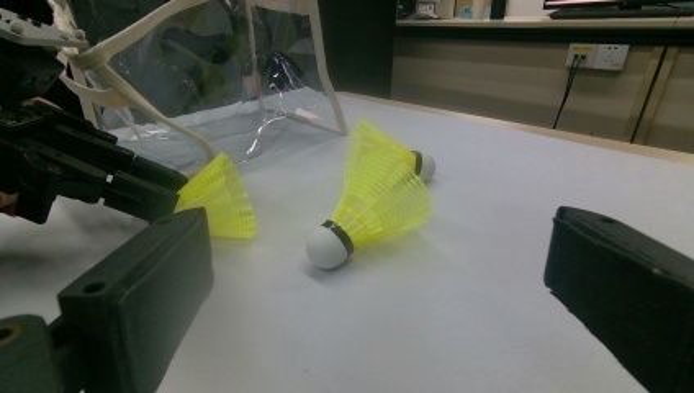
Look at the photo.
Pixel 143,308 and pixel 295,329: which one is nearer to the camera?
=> pixel 143,308
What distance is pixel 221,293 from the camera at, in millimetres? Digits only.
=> 209
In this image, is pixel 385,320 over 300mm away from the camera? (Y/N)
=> N.
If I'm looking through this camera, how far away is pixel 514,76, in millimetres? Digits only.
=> 1490
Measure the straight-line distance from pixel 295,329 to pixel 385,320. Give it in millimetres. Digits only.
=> 47
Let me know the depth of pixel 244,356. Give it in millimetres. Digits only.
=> 170
